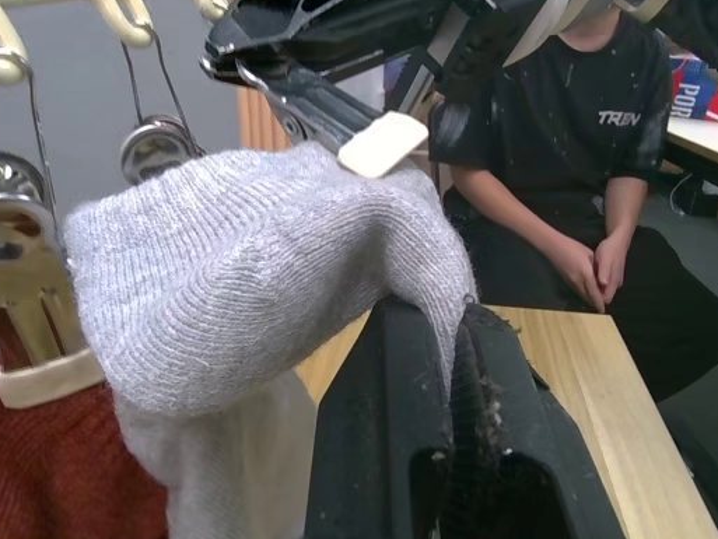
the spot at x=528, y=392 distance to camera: 2.7 inches
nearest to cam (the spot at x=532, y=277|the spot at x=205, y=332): The spot at x=205, y=332
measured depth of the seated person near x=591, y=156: 37.3 inches
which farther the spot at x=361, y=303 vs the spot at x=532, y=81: The spot at x=532, y=81
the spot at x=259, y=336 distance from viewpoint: 3.2 inches
